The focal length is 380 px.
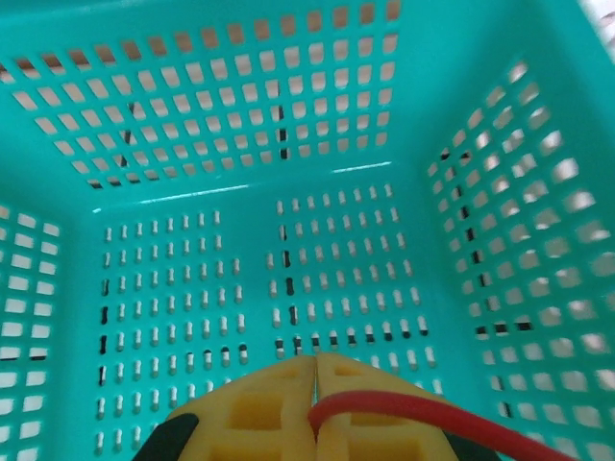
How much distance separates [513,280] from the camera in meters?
0.144

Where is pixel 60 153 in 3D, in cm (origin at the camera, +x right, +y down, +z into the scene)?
(-12.1, -4.0, 18.3)

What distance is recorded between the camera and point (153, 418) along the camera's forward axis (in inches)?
7.04

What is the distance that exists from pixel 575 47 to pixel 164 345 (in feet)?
0.675

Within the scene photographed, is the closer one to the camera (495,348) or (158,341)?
(495,348)

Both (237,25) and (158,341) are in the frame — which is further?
(158,341)

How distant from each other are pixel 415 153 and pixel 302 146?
61 mm

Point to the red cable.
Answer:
(413, 412)

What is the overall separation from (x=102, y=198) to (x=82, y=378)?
95 millimetres

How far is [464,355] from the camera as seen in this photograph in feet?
0.571

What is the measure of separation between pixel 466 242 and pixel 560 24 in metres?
0.087

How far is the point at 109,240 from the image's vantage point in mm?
215

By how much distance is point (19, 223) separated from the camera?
180mm

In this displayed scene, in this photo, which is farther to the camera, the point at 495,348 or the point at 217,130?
the point at 217,130

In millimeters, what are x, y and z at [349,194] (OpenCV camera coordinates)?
(24, -22, 213)

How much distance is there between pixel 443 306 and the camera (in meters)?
0.185

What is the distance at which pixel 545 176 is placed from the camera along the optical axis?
125mm

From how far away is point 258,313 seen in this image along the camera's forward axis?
0.635 feet
